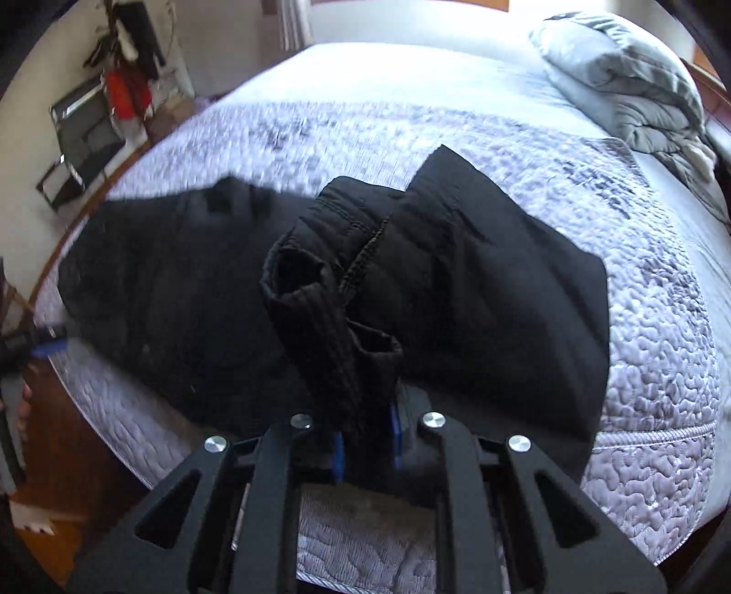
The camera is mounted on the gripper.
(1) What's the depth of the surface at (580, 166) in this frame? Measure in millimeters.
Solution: 370mm.
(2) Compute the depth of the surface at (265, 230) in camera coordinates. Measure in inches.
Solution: 9.2in.
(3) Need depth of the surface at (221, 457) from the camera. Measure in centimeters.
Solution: 5.9cm.
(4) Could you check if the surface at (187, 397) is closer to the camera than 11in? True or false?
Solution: True.
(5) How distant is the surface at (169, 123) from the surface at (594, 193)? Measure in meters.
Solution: 2.508m.
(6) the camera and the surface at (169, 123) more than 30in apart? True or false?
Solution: True.
